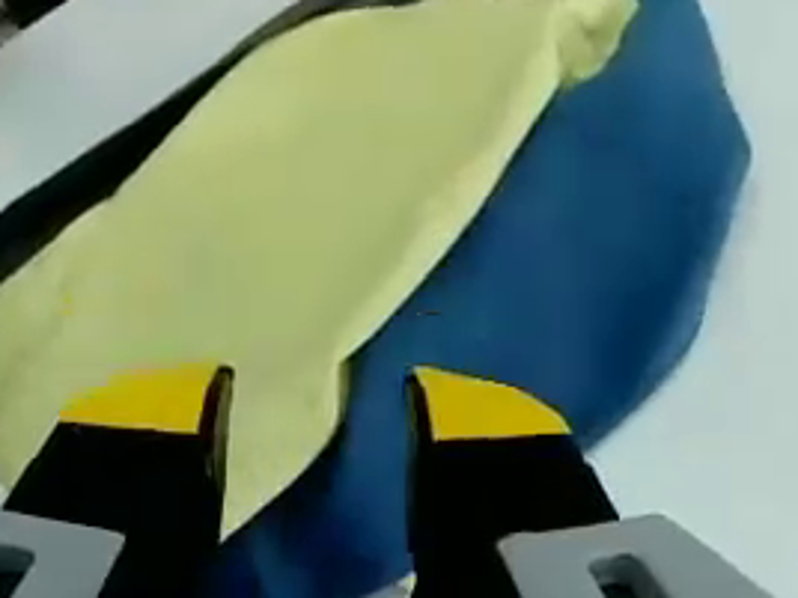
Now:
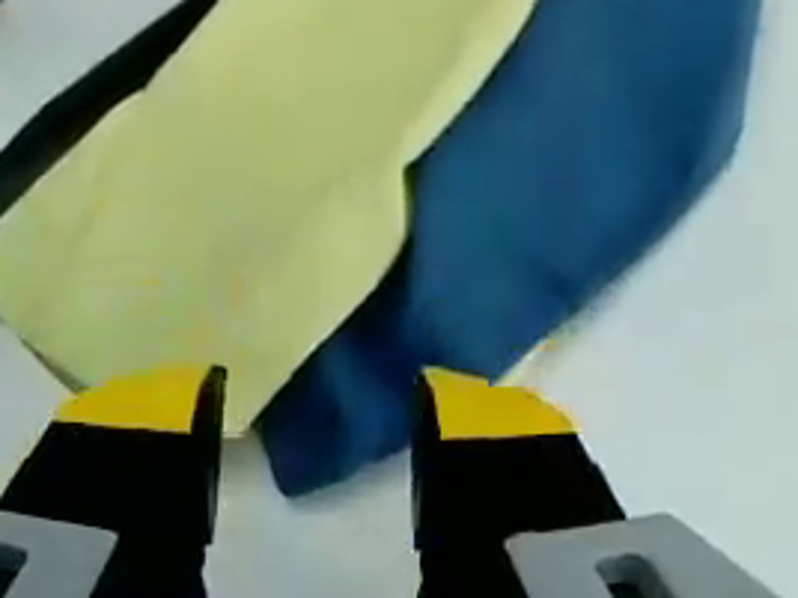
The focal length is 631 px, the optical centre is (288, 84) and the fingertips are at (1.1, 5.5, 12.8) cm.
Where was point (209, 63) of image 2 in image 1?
[178, 179]
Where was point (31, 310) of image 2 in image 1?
out of view
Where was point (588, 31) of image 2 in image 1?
[566, 198]
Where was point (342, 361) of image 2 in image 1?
[266, 546]
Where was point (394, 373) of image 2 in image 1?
[314, 552]
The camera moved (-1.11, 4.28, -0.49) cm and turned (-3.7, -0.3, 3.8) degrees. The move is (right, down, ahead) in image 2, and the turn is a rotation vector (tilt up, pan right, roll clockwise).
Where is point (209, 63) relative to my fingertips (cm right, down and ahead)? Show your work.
In image 1: (178, 179)
Lens distortion: small
With the camera's turn undone = (178, 179) rotated by (3.7, 0.3, -3.8) degrees = (187, 145)
Shift in y = 145 - 63 = 82 px
Pixels from centre = 145 - 84 = 61 px
Depth = (focal length * move down - pixels from centre * move ahead) / shift = (631 * 4.28 - 61 * (-0.49)) / 82 = (2700.68 - (-29.89)) / 82 = 2730.57 / 82 = 33.3 cm
Right of the camera = (x - centre x) * depth / focal length = (209 - 288) * 33.3 / 631 = -4.2 cm
Down from the camera = (y - centre y) * depth / focal length = (63 - 84) * 33.3 / 631 = -1.1 cm
Offset = (right, down, depth) - fingertips = (-4.2, -1.1, 33.3) - (1.1, 5.5, 12.8) = (-5.3, -6.6, 20.5) cm
Between the fingers? no
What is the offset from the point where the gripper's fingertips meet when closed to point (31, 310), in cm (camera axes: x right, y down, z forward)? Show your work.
In image 1: out of view, so can't triangulate
Depth by eye ~ 23.3 cm
Right of the camera ~ -10.6 cm
Down from the camera ~ 9.4 cm
Offset = (right, down, depth) - fingertips = (-10.6, 9.4, 23.3) - (1.1, 5.5, 12.8) = (-11.7, 3.9, 10.5) cm
Between the fingers? no
